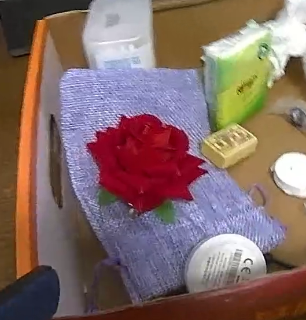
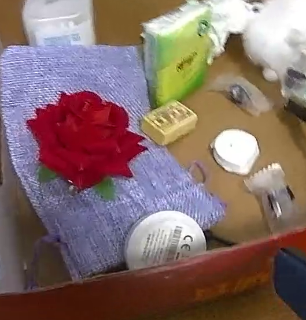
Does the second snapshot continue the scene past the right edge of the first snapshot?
yes

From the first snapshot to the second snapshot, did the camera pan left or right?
right

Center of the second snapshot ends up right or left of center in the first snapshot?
right

